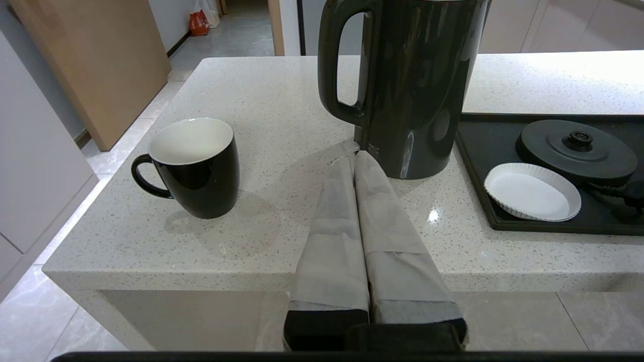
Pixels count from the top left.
depth at the cup (cm): 32.4
the white saucer at <533, 192> / the kettle at <421, 33> distance (cm): 24.9
the cup width, estimated (cm): 9.8
